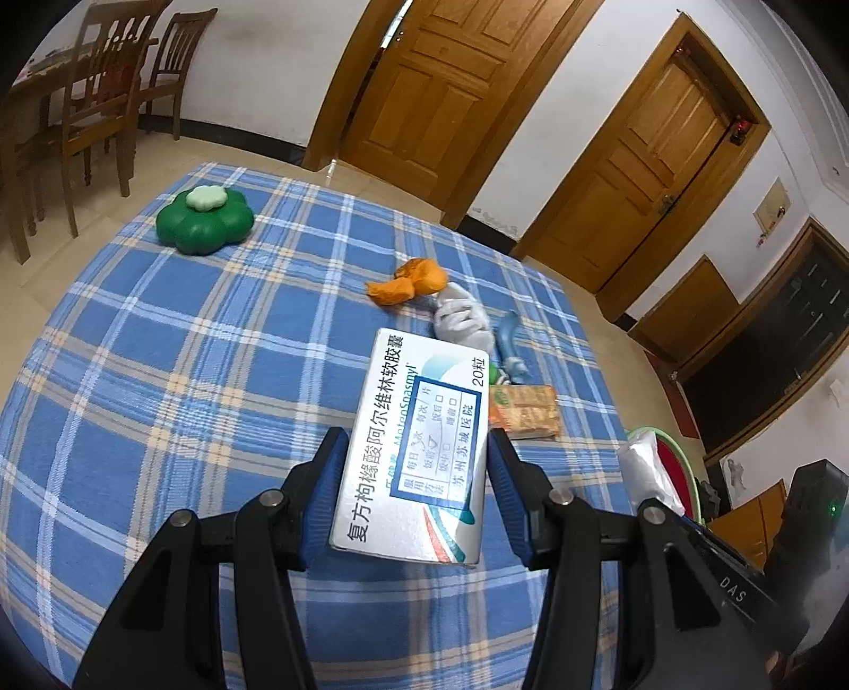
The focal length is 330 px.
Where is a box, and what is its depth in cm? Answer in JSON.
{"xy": [411, 492], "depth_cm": 10.1}
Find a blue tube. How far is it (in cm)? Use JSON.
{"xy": [511, 362], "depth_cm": 28.2}
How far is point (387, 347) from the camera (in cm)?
13.2
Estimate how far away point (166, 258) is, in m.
0.201
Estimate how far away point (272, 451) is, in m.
0.163
